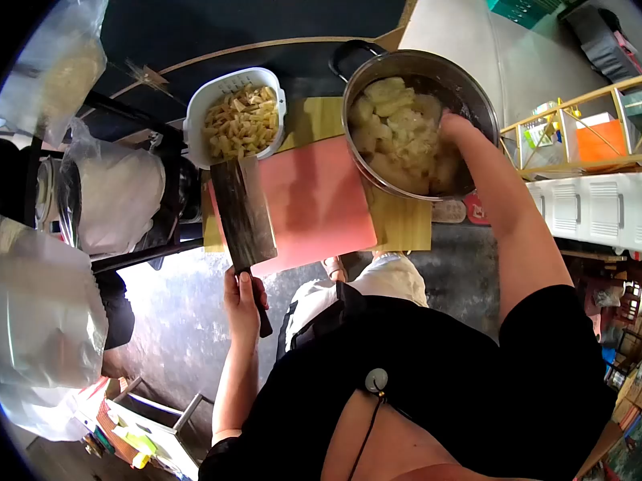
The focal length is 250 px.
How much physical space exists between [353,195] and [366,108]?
0.205 metres

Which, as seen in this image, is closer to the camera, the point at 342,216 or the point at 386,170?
the point at 386,170

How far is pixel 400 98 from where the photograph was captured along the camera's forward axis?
1.490 ft

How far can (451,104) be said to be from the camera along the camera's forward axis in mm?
415

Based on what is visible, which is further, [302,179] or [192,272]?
[192,272]

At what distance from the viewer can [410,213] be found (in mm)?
571

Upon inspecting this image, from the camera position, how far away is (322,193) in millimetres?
573

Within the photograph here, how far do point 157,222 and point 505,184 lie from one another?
716mm

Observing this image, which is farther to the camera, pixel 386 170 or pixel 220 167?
pixel 386 170

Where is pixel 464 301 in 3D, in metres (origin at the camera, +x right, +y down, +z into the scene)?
(0.814, 0.348, 1.205)

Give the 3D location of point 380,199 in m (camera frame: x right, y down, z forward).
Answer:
(0.144, -0.100, 0.580)

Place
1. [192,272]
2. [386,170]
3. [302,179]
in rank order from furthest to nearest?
1. [192,272]
2. [302,179]
3. [386,170]

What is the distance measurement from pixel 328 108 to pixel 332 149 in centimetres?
12.0

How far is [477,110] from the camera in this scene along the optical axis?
0.399 metres

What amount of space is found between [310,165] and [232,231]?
28.4 cm

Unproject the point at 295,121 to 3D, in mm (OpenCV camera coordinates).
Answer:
(-72, -309, 588)

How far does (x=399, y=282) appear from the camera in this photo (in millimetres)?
547

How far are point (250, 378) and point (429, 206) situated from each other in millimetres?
534

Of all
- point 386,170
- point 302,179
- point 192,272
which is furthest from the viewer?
point 192,272

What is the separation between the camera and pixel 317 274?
1.286 meters

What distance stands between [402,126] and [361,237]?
0.274m

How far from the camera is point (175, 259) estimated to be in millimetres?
1294

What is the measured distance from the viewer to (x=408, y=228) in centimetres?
57.7
